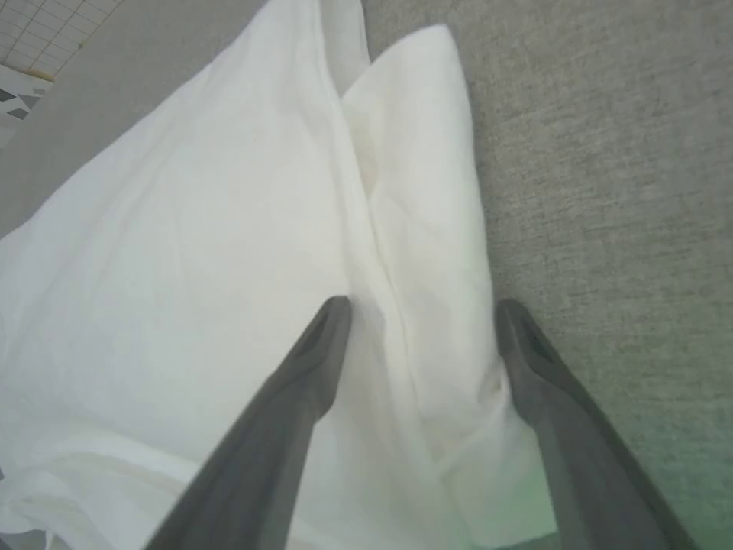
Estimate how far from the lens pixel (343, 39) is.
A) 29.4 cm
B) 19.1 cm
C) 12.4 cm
C) 12.4 cm
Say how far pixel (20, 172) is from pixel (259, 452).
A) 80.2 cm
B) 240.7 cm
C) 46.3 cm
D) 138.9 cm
C) 46.3 cm
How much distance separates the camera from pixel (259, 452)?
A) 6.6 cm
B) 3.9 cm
A) 6.6 cm
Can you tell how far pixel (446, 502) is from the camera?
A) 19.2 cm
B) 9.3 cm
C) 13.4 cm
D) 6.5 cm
B) 9.3 cm
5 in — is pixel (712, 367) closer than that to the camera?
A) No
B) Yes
B) Yes
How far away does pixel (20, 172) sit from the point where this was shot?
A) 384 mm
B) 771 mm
A) 384 mm
